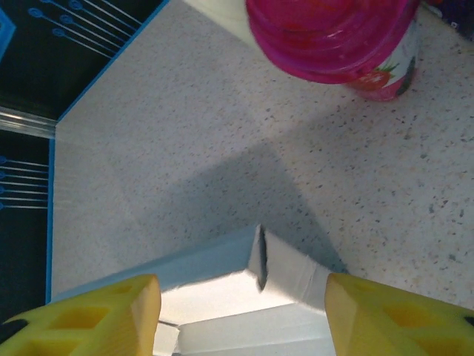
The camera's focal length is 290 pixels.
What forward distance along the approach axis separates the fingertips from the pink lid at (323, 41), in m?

Roughly 0.088 m ahead of the tips.

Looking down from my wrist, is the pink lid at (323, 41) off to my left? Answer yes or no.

No.

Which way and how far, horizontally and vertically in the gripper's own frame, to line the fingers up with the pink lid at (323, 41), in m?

The gripper should go 0.040 m right and 0.071 m up.

